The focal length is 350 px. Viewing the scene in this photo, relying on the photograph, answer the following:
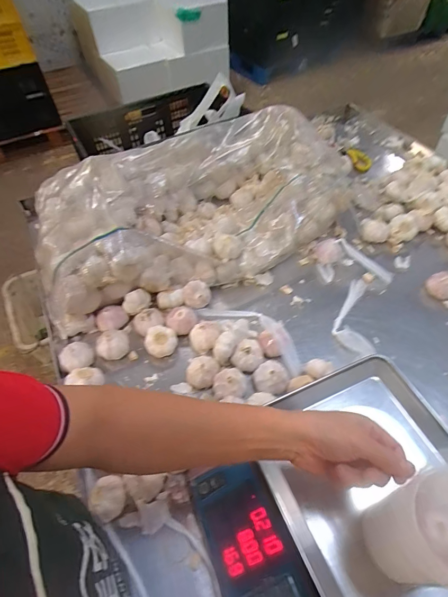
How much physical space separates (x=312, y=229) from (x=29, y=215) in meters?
0.764

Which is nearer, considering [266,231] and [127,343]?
[127,343]

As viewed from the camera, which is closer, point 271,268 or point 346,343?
point 346,343

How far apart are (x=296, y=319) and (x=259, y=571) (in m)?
0.414

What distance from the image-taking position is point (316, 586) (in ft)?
1.261

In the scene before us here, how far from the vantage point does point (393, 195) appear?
88.7 centimetres

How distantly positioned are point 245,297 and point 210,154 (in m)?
0.396

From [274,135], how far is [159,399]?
74.5 cm

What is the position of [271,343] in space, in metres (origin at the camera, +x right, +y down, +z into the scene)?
(0.084, 0.079, 0.621)

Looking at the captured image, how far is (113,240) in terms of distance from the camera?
638 millimetres

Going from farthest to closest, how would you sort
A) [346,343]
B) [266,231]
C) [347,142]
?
[347,142]
[266,231]
[346,343]

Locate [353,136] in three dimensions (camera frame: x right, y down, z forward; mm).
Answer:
(410, -512, 1109)

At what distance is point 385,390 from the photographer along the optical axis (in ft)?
1.621

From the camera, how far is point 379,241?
814mm

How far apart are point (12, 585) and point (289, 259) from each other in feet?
2.306

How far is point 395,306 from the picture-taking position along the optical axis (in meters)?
0.707

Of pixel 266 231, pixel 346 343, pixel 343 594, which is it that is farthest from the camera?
pixel 266 231

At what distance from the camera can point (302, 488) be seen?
0.481 m

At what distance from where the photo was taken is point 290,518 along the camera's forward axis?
0.421m

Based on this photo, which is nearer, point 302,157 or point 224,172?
point 302,157

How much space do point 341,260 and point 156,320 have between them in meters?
0.425

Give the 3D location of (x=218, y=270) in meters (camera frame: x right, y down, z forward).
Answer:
(-0.011, -0.058, 0.732)

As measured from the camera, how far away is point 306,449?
1.113 ft
